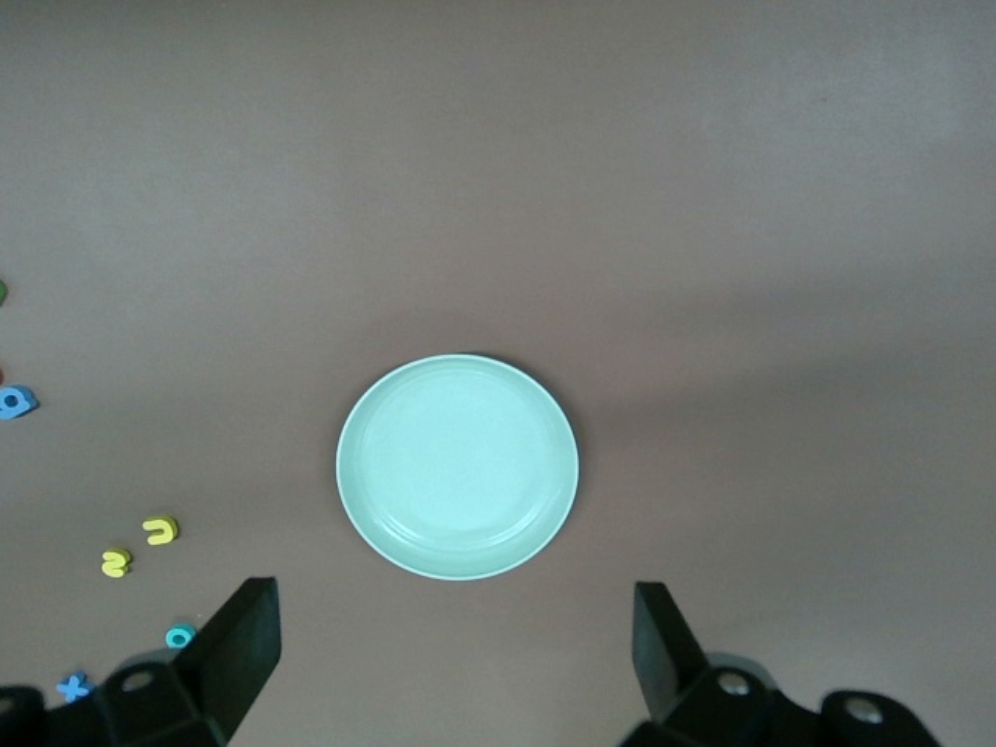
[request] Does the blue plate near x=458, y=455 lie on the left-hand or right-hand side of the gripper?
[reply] I'm going with left.
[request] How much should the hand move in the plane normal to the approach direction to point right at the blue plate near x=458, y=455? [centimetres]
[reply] It's 2.3 cm to the left and 4.8 cm down.
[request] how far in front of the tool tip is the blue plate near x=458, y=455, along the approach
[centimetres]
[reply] Something like 34.6 cm.
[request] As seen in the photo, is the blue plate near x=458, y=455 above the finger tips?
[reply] Yes.
